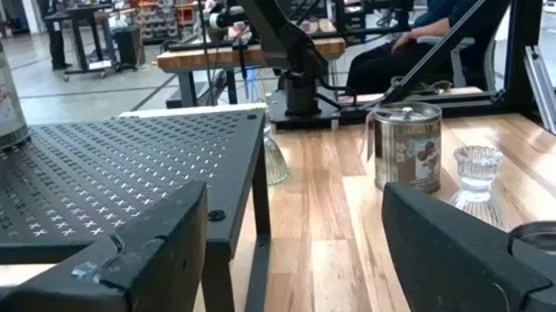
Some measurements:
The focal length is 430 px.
(1) What's the depth to the spot at 407,250? Answer in cm. A rough figure will do.
Solution: 9 centimeters
(2) Farther one, the spot at 88,167 or the spot at 166,7?
Solution: the spot at 166,7
(3) How much distance separates the camera from the spot at 112,171? Answer in cm. A rough figure will do.
Solution: 29 centimeters
(4) does the spot at 183,227 sit further than 17 centimeters away from the lens
Yes or no?
Solution: no
(5) How much distance separates the camera from the spot at 422,144? Answer in cm. A rough figure will do.
Solution: 50 centimeters
(6) does the camera sit more than 31 centimeters from the spot at 211,226
Yes or no?
Solution: no
(7) How far is the spot at 112,171 to the spot at 422,144? Answer in cm. A rough figure will do.
Solution: 35 centimeters
